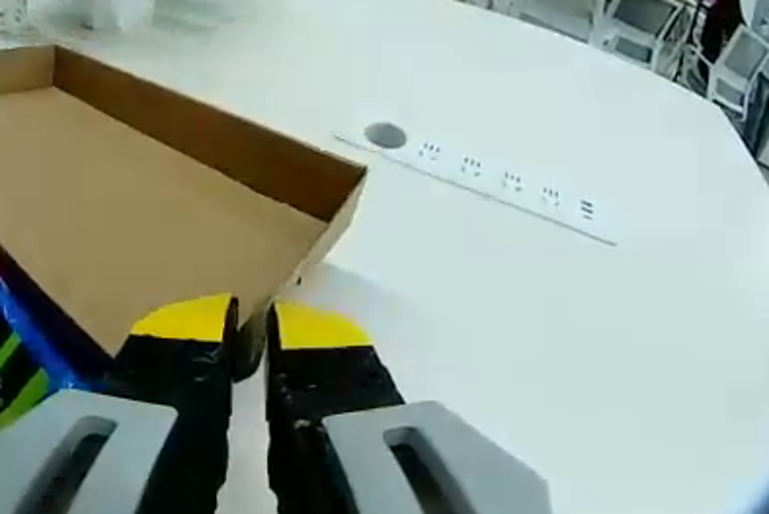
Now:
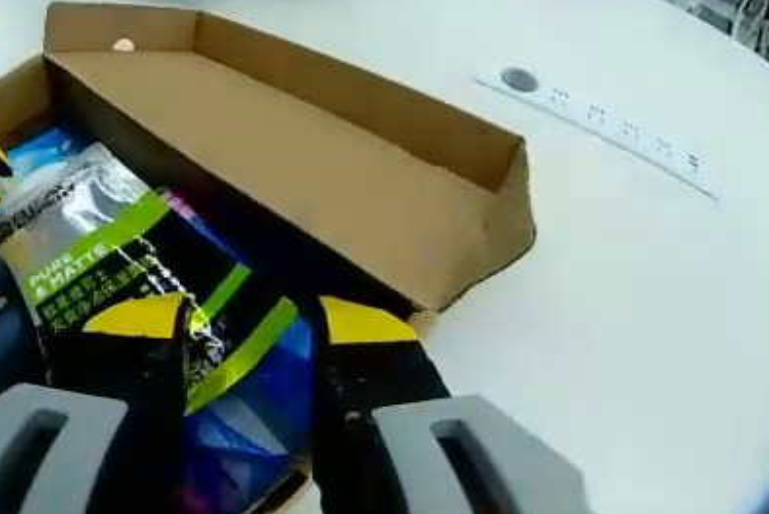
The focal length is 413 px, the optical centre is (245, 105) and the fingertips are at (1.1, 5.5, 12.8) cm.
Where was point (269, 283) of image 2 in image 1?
[34, 352]
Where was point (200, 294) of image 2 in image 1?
out of view
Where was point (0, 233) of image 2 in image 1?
out of view
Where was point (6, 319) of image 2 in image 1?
out of view
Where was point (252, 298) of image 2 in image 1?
[21, 363]
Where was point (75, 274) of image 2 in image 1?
out of view
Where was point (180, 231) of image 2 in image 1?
out of view
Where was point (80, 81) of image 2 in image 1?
out of view
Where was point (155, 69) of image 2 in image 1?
[10, 115]
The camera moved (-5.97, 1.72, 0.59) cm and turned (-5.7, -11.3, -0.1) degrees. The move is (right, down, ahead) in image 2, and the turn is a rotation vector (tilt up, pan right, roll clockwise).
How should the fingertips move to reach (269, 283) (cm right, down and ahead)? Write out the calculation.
In image 1: (34, 352)
Lens distortion: too large to triangulate
Depth by eye: about 13.7 cm
Right of the camera: about 0.9 cm
Down from the camera: about 6.3 cm
From the fingertips = (right, down, depth) - fingertips = (0.9, 6.3, 13.7) - (1.1, 5.5, 12.8) = (-0.2, 0.8, 0.9) cm
Is that point where the fingertips would close? maybe
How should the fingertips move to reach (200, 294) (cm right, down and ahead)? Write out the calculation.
In image 1: out of view, so can't triangulate
Depth by eye: about 13.7 cm
Right of the camera: about -1.6 cm
Down from the camera: about 6.8 cm
From the fingertips = (right, down, depth) - fingertips = (-1.6, 6.8, 13.7) - (1.1, 5.5, 12.8) = (-2.7, 1.3, 0.9) cm
Is that point where the fingertips would close? maybe
